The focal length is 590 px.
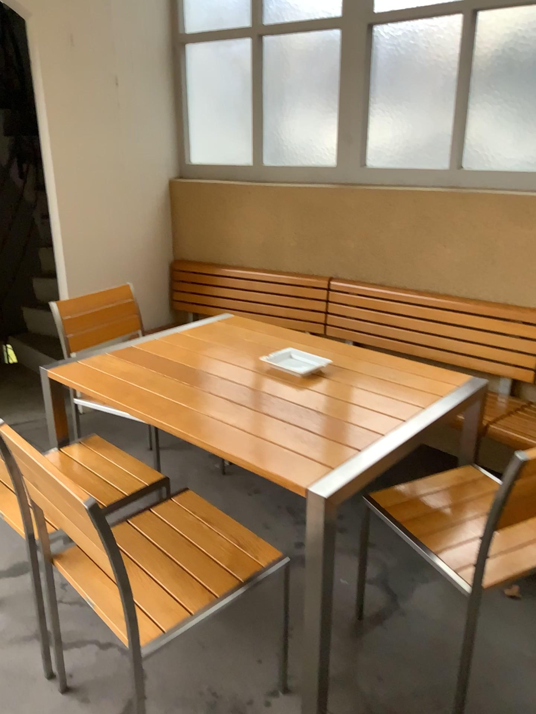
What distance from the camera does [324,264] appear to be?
316 centimetres

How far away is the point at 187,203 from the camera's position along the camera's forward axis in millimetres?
3488

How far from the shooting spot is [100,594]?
1389mm

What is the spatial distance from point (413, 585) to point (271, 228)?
6.49 feet

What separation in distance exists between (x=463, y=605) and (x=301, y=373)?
906 millimetres

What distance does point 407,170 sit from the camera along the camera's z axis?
2877mm

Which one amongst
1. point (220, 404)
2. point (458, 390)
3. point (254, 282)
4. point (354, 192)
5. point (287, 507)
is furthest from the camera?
point (254, 282)

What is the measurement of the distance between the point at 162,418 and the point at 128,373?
13.3 inches

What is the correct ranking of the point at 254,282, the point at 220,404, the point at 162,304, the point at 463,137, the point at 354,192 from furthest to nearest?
the point at 162,304, the point at 254,282, the point at 354,192, the point at 463,137, the point at 220,404

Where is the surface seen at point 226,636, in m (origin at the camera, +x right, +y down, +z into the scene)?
(-0.13, 0.89, 1.84)

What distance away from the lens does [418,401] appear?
1.77 m

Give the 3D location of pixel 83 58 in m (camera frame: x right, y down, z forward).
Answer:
(-0.90, -1.43, 2.91)

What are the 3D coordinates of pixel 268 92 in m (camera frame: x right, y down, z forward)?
(0.01, -1.38, 3.19)

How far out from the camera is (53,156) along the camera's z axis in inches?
114

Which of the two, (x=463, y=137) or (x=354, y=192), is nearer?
(x=463, y=137)

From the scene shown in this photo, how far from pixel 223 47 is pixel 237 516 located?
249 centimetres

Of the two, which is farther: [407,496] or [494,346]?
[494,346]

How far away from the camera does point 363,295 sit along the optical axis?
2990mm

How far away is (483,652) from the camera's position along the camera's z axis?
5.87 ft

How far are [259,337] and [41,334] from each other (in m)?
2.41

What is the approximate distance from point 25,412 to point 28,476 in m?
2.16

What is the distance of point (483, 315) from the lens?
8.55 ft

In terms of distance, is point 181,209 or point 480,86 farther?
point 181,209
